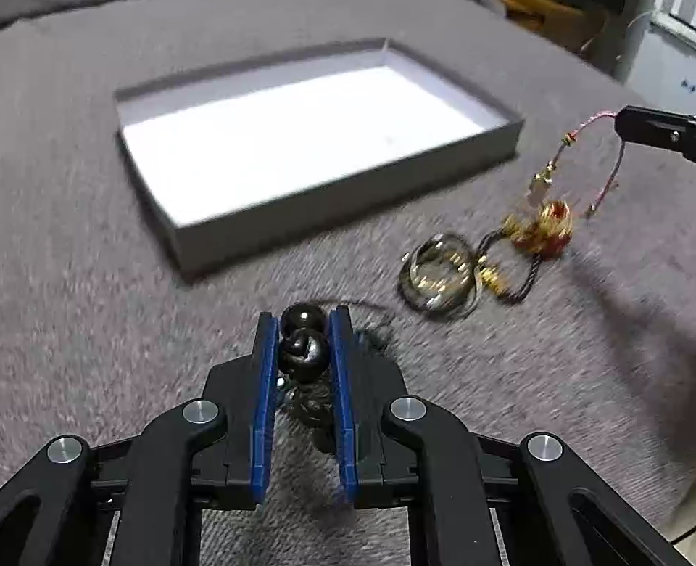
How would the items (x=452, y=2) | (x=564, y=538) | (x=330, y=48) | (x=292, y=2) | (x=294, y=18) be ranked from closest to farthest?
1. (x=564, y=538)
2. (x=330, y=48)
3. (x=294, y=18)
4. (x=292, y=2)
5. (x=452, y=2)

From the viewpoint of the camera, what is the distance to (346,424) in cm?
7.8

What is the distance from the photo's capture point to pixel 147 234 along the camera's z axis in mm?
256

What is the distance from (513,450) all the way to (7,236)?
1.021ft

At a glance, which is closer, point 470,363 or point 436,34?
point 470,363

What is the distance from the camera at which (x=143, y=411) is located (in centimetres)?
18.3

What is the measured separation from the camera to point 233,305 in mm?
230

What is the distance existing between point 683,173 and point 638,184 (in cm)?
13.9

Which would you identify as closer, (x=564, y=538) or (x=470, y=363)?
(x=564, y=538)

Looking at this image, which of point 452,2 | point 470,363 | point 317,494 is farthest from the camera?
point 452,2

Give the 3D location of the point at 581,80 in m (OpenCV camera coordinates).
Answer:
(0.338, -0.269, 0.522)

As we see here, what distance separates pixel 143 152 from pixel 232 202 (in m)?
0.095

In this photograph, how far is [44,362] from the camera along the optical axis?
0.615ft

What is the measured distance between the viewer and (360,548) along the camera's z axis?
171 millimetres

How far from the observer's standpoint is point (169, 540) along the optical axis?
4.9cm

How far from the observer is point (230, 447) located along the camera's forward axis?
0.073 m

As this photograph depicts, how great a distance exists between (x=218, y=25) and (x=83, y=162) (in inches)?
12.82

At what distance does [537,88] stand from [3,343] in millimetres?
570

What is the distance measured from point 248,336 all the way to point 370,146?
19.7cm

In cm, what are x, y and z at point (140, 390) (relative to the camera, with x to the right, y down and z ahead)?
(-9.5, 5.3, 19.0)

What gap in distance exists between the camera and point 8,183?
10.54 inches

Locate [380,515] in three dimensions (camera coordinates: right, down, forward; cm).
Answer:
(1.6, 10.4, 18.0)

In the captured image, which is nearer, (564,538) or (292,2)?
(564,538)
